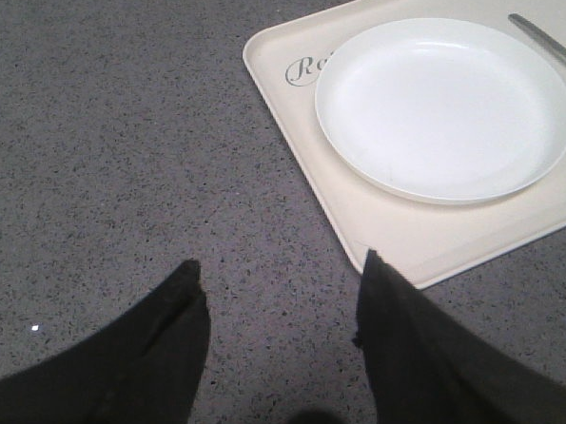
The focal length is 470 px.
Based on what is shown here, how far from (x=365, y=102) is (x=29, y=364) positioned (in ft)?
0.950

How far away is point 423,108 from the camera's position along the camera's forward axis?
359 mm

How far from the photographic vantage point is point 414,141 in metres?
0.343

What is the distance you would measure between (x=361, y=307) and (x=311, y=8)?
0.386 meters

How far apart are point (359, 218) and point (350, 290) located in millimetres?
52

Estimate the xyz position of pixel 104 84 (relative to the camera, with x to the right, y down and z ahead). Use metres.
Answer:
(-0.156, -0.112, 0.405)

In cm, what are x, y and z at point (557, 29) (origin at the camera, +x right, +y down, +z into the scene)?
(23.7, -15.7, 39.6)

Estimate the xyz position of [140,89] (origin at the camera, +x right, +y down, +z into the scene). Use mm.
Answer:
(-122, -105, 398)

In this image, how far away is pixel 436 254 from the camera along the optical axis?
29.8cm

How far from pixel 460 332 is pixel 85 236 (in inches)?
11.52

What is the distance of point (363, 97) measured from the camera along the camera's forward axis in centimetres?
36.9

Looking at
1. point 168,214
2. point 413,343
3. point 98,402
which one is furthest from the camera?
point 168,214

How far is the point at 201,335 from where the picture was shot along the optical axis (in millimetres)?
112

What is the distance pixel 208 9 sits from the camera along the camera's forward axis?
451 mm

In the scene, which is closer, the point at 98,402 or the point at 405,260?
the point at 98,402

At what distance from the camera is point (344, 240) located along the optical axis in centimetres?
29.9

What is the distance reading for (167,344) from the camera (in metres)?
0.089

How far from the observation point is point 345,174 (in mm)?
336

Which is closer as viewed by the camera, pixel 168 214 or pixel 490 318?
pixel 490 318

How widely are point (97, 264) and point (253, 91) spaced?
18.3 cm

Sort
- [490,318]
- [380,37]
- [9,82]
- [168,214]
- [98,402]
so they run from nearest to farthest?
1. [98,402]
2. [490,318]
3. [168,214]
4. [380,37]
5. [9,82]

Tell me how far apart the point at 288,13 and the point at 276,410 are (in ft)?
1.139

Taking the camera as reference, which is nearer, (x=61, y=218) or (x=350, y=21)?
(x=61, y=218)
